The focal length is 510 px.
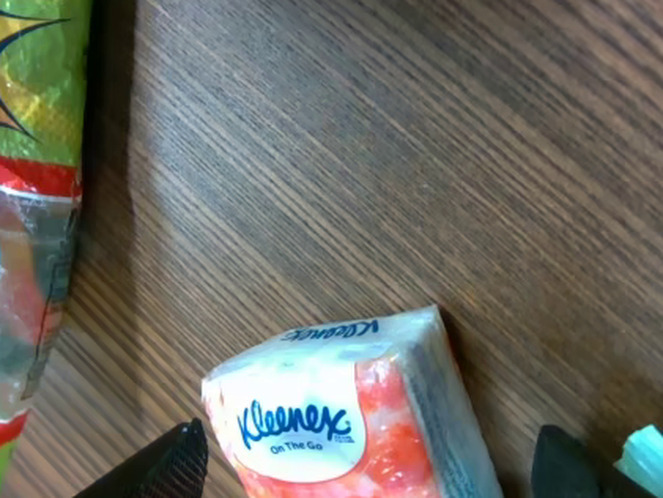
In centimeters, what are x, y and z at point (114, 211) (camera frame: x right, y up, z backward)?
(-6.2, 1.1, -15.2)

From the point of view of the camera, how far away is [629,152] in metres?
0.092

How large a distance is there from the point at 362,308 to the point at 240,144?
1.98 inches

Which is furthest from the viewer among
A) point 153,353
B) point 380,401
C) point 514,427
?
point 153,353

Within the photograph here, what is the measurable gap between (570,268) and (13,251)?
13.4 centimetres

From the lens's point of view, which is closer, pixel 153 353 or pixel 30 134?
pixel 30 134

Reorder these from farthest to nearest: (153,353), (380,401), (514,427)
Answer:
(153,353) → (514,427) → (380,401)

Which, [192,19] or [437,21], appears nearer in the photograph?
[437,21]

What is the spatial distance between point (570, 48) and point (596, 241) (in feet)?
0.123

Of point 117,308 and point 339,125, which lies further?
point 117,308

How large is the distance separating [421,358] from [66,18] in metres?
0.112

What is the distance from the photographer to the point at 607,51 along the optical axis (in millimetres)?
90

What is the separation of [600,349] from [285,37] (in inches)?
3.80

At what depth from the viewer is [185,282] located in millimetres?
148

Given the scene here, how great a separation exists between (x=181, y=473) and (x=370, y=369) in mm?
36

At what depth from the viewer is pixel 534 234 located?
0.338ft

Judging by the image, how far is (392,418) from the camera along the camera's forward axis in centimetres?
9.2

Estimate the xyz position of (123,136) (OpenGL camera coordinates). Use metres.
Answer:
(-0.056, 0.030, -0.144)

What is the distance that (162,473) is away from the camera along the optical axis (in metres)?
0.077

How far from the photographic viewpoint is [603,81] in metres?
0.091

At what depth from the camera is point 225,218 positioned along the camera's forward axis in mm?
136

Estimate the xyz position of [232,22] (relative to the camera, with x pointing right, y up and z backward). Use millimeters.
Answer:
(-23, 52, -121)

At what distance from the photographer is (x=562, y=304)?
0.104m
